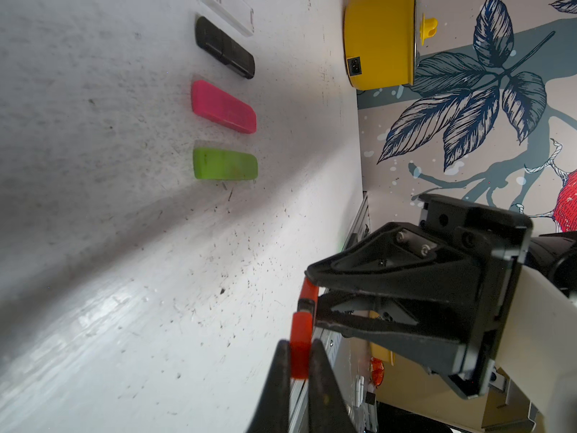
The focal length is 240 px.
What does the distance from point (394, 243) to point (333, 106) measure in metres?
0.32

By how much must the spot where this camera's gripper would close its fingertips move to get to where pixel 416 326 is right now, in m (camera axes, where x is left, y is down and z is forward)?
(-0.065, 0.007, 0.032)

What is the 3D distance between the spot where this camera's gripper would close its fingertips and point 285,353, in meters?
0.01

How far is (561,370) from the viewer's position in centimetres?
9.1

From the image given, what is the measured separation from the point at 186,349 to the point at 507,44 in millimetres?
695

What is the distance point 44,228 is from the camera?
92 mm

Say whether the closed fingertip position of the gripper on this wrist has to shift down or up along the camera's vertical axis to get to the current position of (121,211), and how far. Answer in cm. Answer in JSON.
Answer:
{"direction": "up", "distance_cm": 5.1}

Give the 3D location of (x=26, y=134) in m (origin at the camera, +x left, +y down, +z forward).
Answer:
(0.090, -0.027, 0.087)

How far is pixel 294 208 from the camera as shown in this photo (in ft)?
0.91

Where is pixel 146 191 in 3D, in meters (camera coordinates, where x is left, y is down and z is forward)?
(0.071, -0.012, 0.125)

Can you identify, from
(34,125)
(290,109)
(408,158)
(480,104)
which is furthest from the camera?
(408,158)

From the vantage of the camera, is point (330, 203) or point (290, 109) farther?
point (330, 203)

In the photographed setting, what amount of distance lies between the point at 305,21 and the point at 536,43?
1.559ft

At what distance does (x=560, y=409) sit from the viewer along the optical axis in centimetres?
8.1

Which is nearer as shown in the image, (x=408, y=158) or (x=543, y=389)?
(x=543, y=389)

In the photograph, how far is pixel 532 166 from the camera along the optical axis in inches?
19.98

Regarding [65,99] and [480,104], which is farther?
[480,104]

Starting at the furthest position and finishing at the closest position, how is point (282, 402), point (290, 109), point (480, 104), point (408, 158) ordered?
point (408, 158)
point (480, 104)
point (290, 109)
point (282, 402)

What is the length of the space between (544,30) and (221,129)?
0.63 m

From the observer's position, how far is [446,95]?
53.0cm

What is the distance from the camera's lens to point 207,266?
0.534 feet

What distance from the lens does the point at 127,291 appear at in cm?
11.9

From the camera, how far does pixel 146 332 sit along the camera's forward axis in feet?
0.42

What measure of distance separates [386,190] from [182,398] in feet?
2.16

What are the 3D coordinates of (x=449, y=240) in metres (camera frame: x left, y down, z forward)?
(-0.096, 0.013, 0.141)

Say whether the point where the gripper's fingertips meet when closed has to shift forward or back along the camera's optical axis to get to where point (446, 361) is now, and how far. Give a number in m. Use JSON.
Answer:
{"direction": "forward", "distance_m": 0.027}

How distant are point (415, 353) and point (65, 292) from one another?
160 millimetres
